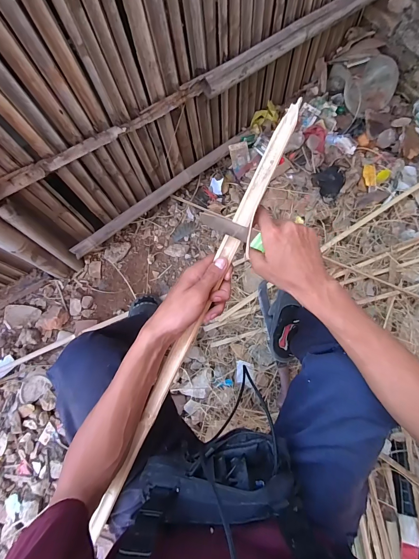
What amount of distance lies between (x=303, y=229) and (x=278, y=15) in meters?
0.871

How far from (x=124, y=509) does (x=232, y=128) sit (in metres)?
1.197

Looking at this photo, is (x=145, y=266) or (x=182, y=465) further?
(x=145, y=266)

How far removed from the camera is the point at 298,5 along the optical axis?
885 mm

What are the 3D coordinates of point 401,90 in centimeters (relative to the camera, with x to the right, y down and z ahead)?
(78.6, -77.3, 117.0)

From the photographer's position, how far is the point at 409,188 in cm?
105.9

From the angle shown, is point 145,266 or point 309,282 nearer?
point 309,282

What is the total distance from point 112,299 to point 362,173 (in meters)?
1.076

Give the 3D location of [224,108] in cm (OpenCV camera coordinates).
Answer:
(5.2, -61.6, 102.7)

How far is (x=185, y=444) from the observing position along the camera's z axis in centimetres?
50.0

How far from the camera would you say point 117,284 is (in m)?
1.121

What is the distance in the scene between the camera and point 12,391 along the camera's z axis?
102.4 centimetres

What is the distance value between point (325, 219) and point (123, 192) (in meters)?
0.744

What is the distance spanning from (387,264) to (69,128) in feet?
3.550

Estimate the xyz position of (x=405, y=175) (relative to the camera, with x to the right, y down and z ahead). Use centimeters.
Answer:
(74.1, -39.1, 107.8)

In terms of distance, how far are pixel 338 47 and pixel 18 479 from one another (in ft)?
6.528

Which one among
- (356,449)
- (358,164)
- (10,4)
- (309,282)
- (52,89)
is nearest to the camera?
(309,282)

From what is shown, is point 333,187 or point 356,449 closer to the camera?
point 356,449

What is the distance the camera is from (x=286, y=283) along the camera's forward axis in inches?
15.60

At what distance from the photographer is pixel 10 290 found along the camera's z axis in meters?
1.127

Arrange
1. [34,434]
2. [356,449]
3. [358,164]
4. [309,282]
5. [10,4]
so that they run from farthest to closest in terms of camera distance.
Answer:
[358,164] > [34,434] > [10,4] > [356,449] > [309,282]

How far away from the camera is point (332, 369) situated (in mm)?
453

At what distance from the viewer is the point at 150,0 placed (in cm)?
63.1
